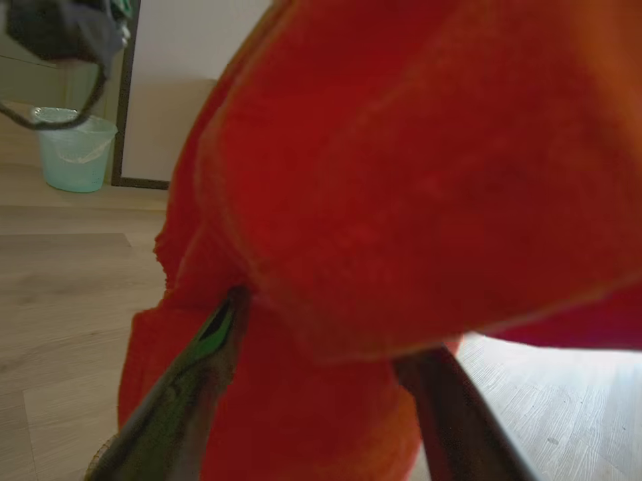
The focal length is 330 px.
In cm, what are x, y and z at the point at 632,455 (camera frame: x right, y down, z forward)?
(102.3, 70.7, 106.3)

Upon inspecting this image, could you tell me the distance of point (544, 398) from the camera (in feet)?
3.806

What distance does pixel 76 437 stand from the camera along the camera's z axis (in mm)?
514

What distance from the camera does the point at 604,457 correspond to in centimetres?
100.5

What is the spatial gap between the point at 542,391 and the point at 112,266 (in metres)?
1.480

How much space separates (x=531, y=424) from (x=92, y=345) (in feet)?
3.996

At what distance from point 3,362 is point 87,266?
1.096 ft

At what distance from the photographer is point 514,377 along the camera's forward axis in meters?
1.205

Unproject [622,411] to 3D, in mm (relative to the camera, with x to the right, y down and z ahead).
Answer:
(1186, 674, 1285)

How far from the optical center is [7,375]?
55.2 cm

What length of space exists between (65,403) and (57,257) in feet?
1.496

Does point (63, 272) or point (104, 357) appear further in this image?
point (63, 272)

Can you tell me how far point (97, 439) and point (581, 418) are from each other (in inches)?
56.36

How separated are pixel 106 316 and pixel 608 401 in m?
1.797

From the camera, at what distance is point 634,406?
1356mm

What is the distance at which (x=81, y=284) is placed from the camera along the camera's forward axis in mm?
802

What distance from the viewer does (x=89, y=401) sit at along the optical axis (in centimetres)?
57.2

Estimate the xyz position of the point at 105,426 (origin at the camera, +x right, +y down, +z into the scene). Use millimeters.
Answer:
(-367, 318, 545)

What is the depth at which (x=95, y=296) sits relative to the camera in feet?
2.587
